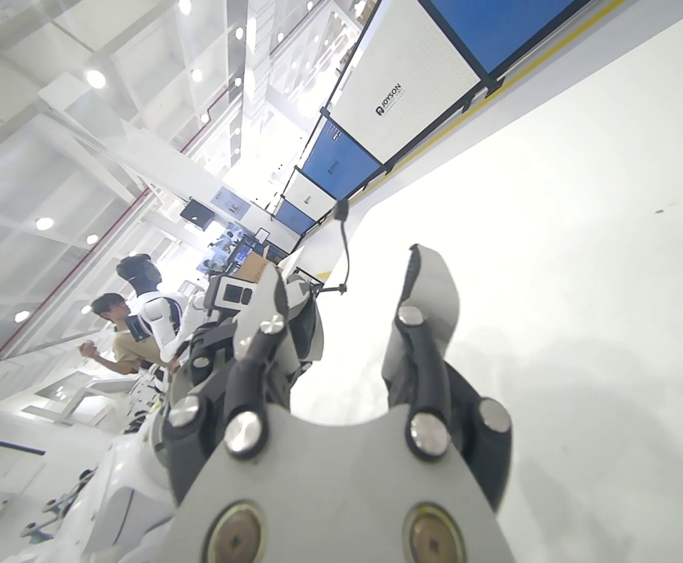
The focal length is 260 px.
depth gap point (232, 52) vs point (145, 170) ... 1.1 meters
point (124, 56) distance from point (145, 170) ... 1.7 meters
point (124, 56) depth ... 3.6 meters
line length point (232, 52) to point (521, 441) ... 6.9 meters
depth at point (326, 250) ... 3.3 meters
point (521, 441) vs point (205, 402) farther ... Point (521, 441)
distance from point (205, 402) to point (558, 327) ... 0.2 meters
